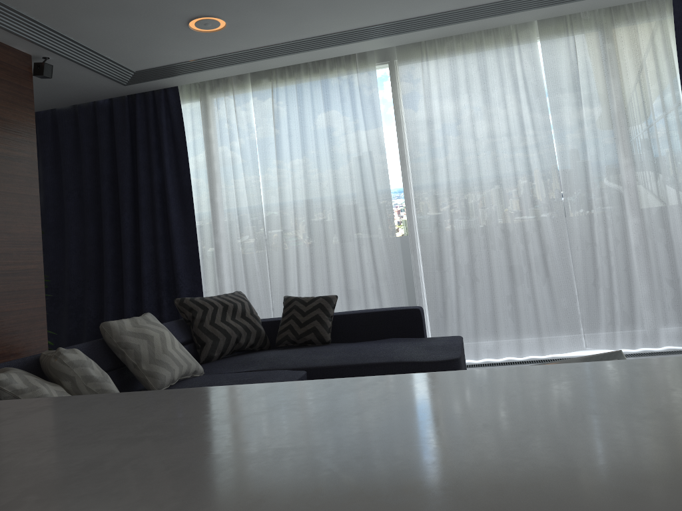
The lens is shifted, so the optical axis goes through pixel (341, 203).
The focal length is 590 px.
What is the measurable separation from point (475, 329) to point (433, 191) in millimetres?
1102

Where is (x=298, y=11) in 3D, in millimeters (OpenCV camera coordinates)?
(-286, -1277, 3920)

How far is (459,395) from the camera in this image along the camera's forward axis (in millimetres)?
443

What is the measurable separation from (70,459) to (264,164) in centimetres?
471

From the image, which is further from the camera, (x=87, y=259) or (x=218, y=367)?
(x=87, y=259)

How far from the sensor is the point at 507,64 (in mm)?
4627

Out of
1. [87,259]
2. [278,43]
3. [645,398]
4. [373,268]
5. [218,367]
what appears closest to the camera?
[645,398]

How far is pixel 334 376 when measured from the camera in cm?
328

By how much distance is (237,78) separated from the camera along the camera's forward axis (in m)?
5.17

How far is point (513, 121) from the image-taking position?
15.1 ft

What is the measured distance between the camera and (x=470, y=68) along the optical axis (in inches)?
185

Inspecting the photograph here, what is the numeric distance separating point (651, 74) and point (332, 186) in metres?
2.59

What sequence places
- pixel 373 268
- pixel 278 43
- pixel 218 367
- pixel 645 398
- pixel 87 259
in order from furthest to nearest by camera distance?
pixel 87 259 > pixel 373 268 > pixel 278 43 > pixel 218 367 > pixel 645 398

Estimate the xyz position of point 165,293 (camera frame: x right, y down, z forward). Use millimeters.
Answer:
(-1517, 785, 5084)

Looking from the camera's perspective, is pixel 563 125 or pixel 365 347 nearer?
pixel 365 347

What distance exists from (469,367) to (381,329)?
77 cm

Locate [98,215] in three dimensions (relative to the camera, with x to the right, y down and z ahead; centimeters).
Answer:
(-219, 11, 532)

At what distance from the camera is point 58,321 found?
5310 millimetres

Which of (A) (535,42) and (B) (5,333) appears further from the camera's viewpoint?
(A) (535,42)

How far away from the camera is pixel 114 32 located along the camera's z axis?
12.9 feet

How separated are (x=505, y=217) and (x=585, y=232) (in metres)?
0.59

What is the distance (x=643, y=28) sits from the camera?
4448 millimetres

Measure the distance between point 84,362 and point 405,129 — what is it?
10.2ft
